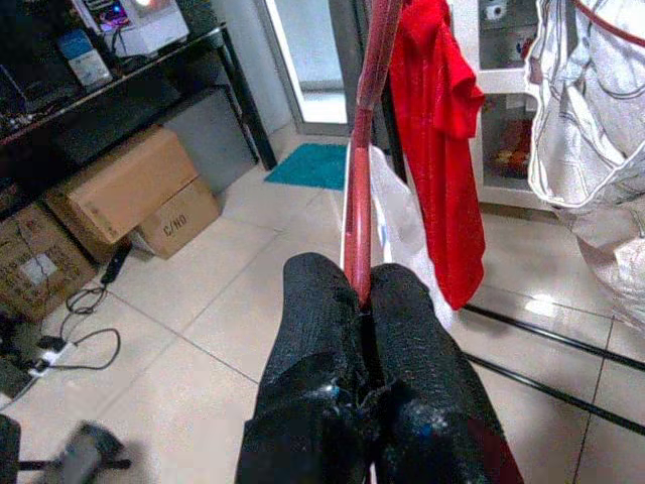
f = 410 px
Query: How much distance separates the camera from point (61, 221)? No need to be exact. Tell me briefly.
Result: Approximately 1.6 m.
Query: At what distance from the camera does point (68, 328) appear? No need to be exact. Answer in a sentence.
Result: Its depth is about 1.6 m.
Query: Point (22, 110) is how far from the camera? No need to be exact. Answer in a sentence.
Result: It's roughly 1.3 m from the lens.
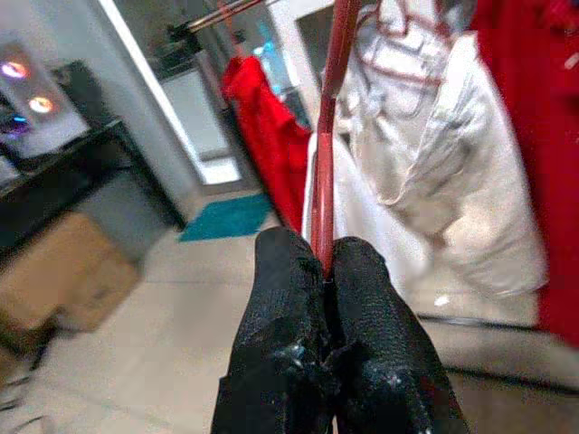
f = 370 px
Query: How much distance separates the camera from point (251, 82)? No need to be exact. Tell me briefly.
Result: Approximately 0.6 m.
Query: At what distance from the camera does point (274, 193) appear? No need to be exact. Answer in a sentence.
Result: Its depth is about 0.8 m.
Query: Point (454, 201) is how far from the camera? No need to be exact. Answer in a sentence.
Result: It's roughly 0.6 m from the lens.
